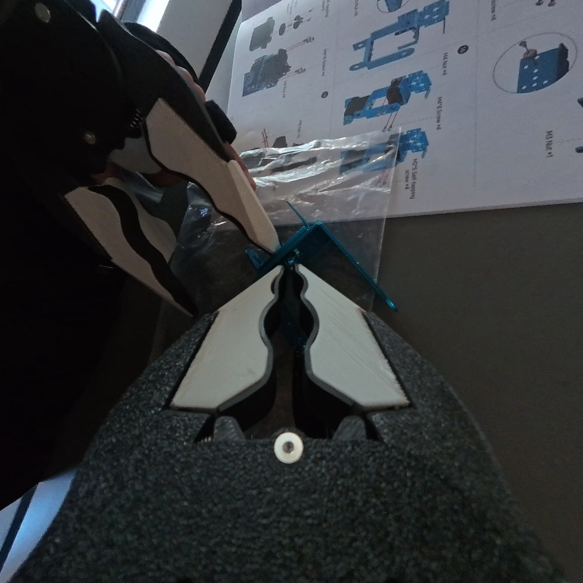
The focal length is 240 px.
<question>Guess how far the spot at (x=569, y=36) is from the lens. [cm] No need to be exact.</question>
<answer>Around 12 cm.</answer>
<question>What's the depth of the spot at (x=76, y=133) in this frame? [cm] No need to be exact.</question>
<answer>12 cm, roughly.</answer>
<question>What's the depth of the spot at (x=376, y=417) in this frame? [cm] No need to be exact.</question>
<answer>Close to 6 cm.</answer>
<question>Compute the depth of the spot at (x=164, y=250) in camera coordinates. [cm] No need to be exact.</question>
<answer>19 cm, roughly.</answer>
